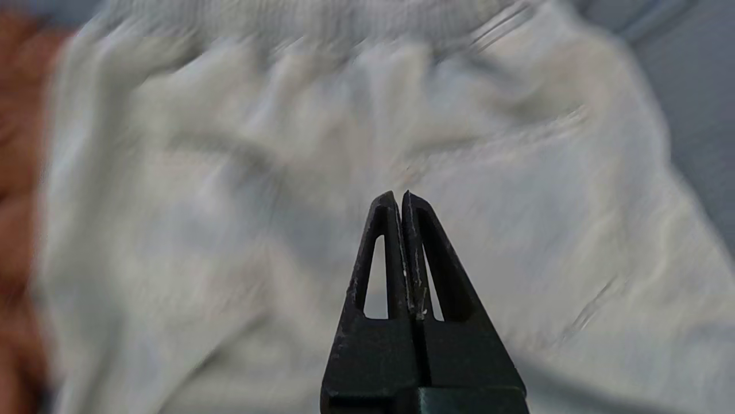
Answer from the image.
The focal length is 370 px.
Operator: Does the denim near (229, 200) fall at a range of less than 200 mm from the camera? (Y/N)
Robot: N.
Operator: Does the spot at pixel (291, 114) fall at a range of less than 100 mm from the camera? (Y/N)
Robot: N.
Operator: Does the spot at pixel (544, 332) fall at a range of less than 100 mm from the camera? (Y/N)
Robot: N.
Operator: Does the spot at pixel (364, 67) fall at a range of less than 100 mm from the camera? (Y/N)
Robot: N.
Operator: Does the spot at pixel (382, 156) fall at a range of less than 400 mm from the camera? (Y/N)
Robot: Y.
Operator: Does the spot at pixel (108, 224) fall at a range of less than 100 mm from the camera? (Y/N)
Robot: N.
